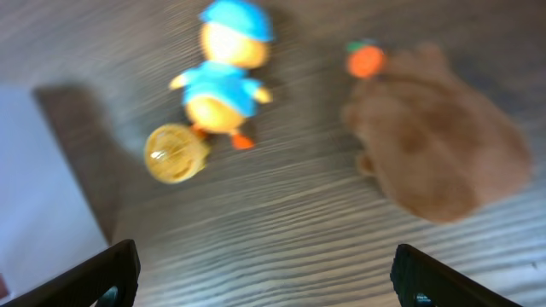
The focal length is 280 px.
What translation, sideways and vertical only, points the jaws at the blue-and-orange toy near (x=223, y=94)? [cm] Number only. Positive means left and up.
[+3.6, +2.6]
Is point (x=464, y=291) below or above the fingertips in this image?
below
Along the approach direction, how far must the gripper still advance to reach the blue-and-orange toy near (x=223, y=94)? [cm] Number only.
13.1
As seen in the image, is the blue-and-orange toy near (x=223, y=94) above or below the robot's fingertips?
above
